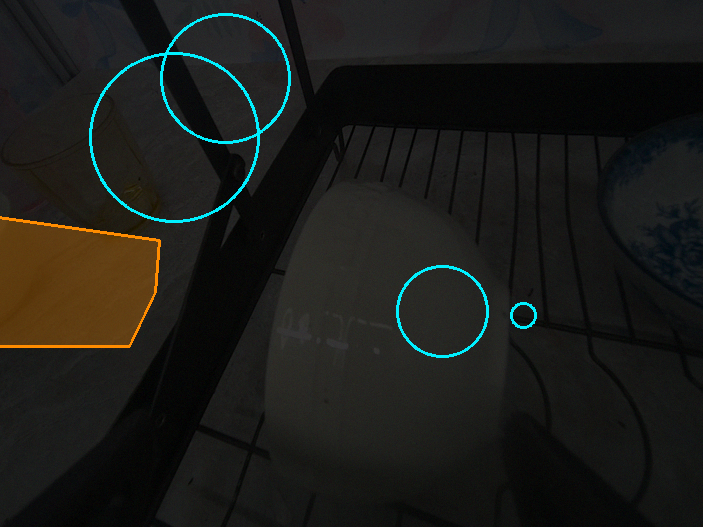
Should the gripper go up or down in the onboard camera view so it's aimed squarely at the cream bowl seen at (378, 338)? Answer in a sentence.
In image space, the end effector points at the cream bowl seen at (378, 338) after moving up.

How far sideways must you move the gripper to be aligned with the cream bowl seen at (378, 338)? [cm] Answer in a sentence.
Seen from the wrist camera, the cream bowl seen at (378, 338) is offset from the fingertips by 1.4 cm right.

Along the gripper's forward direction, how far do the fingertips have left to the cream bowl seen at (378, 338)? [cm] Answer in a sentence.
Along where the gripper points, the separation between its tips and the cream bowl seen at (378, 338) is 1.0 cm.

